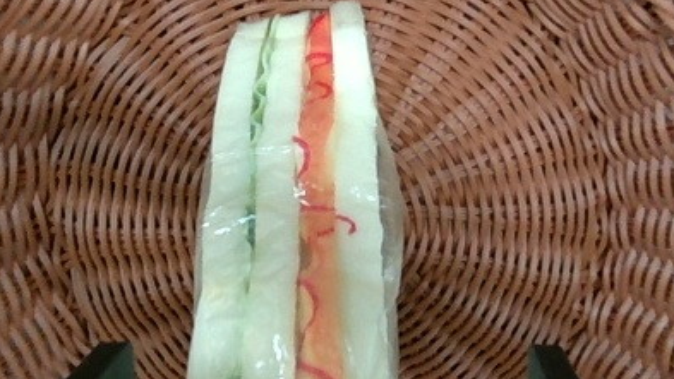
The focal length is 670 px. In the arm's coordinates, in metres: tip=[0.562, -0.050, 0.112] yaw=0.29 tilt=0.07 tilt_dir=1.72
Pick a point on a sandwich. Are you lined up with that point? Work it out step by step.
Sandwich: at (290, 273)
Going straight down, the gripper lands at: (336, 355)
Error right in the picture ~ -0.011 m
Error up in the picture ~ 0.020 m
Picture right, in the arm's axes = (cos(yaw), sin(yaw)) = (cos(0.29), sin(0.29)) = (0.958, 0.286)
Picture up, in the arm's axes = (-sin(yaw), cos(yaw)) = (-0.286, 0.958)
Move = error right * picture right + error up * picture up = -0.011 * (0.958, 0.286) + 0.020 * (-0.286, 0.958) = (-0.016, 0.016) m
Target = tip + move = (0.562, -0.050) + (-0.016, 0.016) = (0.546, -0.034) m
Distance to move = sqrt((-0.016)**2 + 0.016**2) = 0.023 m
Lined up (within 0.02 m)? 0.023 >= 0.02, so no
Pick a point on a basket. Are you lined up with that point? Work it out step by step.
Basket: at (55, 64)
Going straight down, the gripper lands at: (336, 355)
Error right in the picture ~ -0.107 m
Error up in the picture ~ 0.075 m
Picture right, in the arm's axes = (cos(yaw), sin(yaw)) = (cos(0.29), sin(0.29)) = (0.958, 0.286)
Picture up, in the arm's axes = (-sin(yaw), cos(yaw)) = (-0.286, 0.958)
Move = error right * picture right + error up * picture up = -0.107 * (0.958, 0.286) + 0.075 * (-0.286, 0.958) = (-0.124, 0.041) m
Target = tip + move = (0.562, -0.050) + (-0.124, 0.041) = (0.438, -0.009) m
Distance to move = sqrt((-0.124)**2 + 0.041**2) = 0.131 m
Lined up (within 0.02 m)? 0.131 >= 0.02, so no
